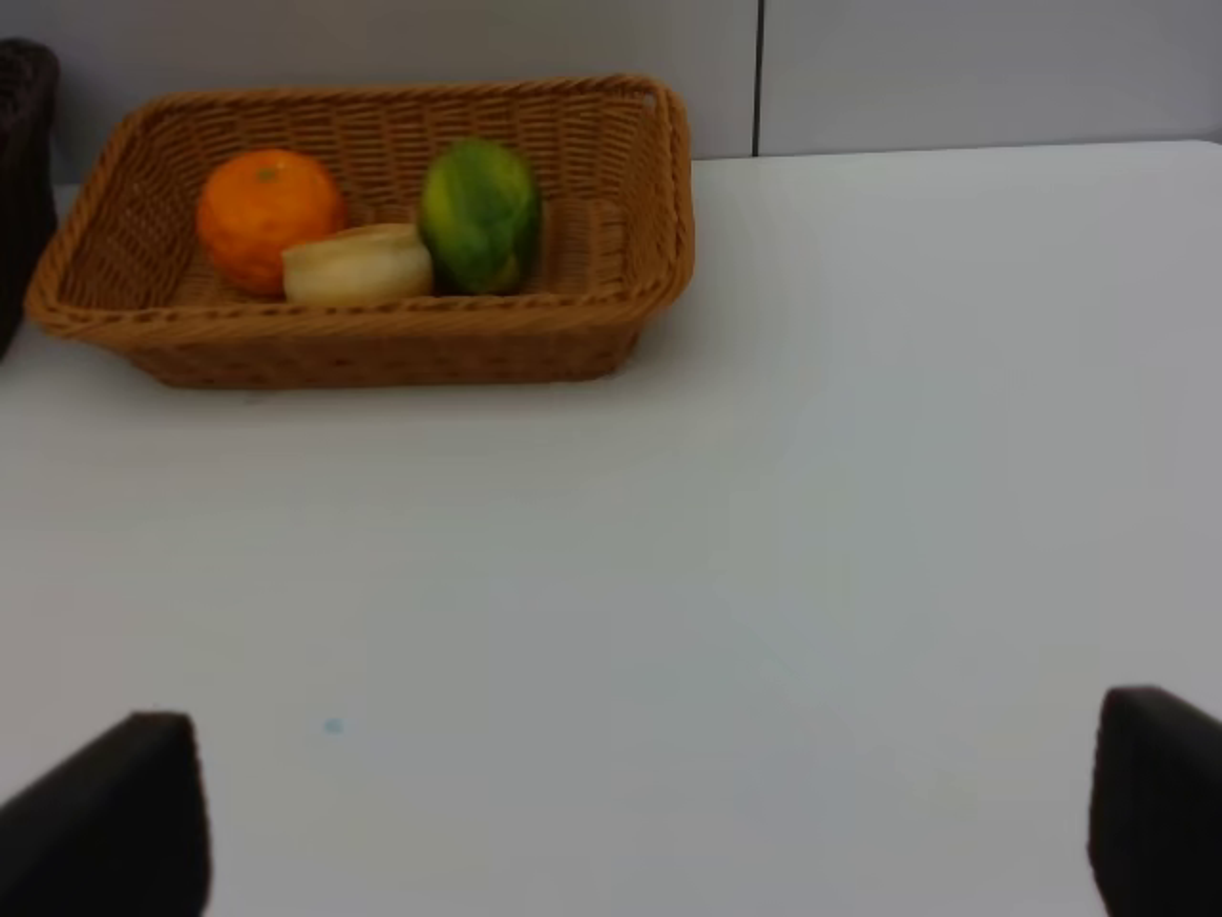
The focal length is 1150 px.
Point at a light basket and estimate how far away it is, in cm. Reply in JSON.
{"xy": [363, 344], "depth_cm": 52.5}
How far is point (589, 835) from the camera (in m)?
0.40
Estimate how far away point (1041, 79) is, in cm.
65.5
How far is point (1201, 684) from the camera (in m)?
0.42
